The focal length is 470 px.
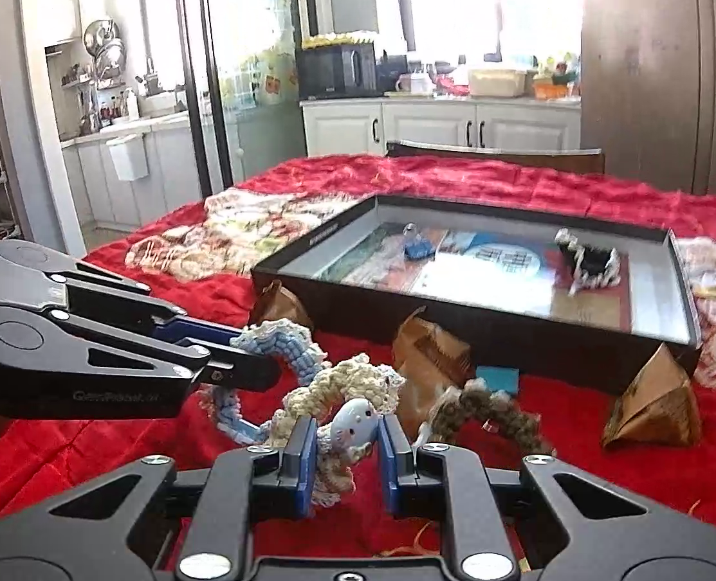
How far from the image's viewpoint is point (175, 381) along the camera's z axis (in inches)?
6.39

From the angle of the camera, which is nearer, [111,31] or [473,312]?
[473,312]

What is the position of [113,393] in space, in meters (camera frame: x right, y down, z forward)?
(-0.081, 0.034, 0.143)

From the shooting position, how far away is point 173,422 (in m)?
0.263

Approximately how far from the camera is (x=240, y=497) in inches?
2.83

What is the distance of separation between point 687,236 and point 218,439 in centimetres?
52.6

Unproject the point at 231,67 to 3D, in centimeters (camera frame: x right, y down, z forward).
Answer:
(-59.3, -106.2, 204.9)

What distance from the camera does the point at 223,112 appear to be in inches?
79.40

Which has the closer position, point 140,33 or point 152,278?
point 152,278

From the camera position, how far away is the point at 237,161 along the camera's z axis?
2.231 meters

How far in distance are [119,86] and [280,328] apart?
4.193 m

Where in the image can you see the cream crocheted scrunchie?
[339, 401]

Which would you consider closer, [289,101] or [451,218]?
[451,218]

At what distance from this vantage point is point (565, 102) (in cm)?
168.5

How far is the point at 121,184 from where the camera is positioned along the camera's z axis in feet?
10.061

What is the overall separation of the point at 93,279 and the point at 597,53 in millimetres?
1523

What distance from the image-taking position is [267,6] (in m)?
2.145

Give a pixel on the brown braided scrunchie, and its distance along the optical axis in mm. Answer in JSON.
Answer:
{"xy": [487, 408], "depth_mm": 219}

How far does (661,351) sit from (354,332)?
0.671 ft
